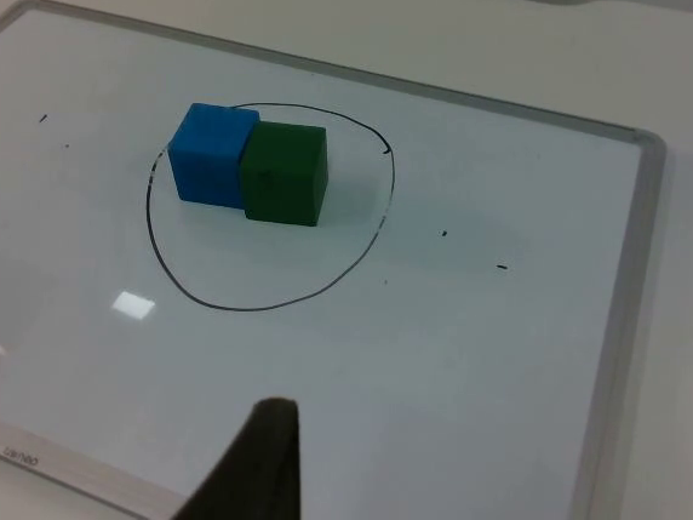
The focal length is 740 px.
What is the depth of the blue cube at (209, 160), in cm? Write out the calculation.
True size ≈ 6.6 cm
Opposite edges: (202, 202), (218, 107)
Size in the image = √((218 − 202)² + (202 − 107)²) = 96 px
Distance from the camera = focal length × true size / size in the image = 740 × 6.6 / 96 = 50.9 cm
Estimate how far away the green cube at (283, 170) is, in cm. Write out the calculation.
True size ≈ 6.6 cm
Opposite edges: (278, 222), (289, 124)
Size in the image = √((289 − 278)² + (222 − 124)²) = 99 px
Distance from the camera = focal length × true size / size in the image = 740 × 6.6 / 99 = 49.3 cm
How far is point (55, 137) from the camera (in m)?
0.578
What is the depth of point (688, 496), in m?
0.380
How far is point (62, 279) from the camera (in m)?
0.482
